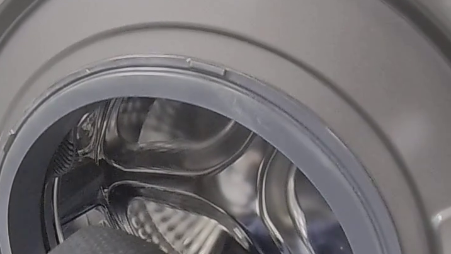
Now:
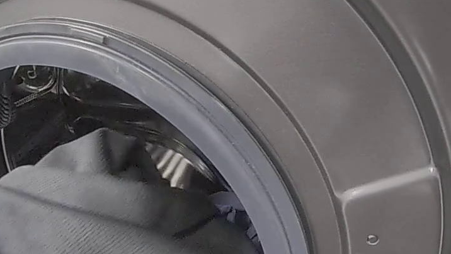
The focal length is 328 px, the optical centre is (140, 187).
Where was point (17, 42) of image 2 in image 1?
[126, 73]
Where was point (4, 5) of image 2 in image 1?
[109, 41]
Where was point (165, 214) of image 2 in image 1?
moved
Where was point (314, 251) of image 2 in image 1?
out of view
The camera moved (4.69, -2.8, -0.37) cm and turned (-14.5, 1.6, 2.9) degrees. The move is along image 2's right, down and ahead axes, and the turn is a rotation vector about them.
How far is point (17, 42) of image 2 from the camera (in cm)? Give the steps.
Match in image 1: (126, 73)
Lens distortion: too large to triangulate
Depth ≈ 16.1 cm
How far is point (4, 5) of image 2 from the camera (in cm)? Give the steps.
Match in image 1: (109, 41)
Lens distortion: too large to triangulate
Depth ≈ 16.1 cm
